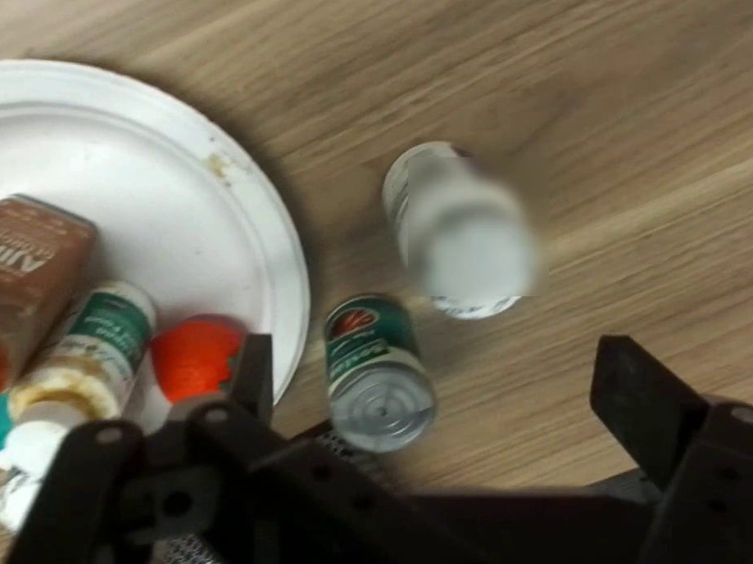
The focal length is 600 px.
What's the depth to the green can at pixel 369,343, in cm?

26.5 centimetres

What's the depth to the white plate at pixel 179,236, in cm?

28.3 centimetres

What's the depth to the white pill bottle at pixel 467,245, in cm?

20.0 centimetres

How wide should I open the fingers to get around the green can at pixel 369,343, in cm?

4.3 centimetres

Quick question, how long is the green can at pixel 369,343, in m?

0.076 metres

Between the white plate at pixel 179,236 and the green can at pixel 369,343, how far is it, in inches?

4.0 inches

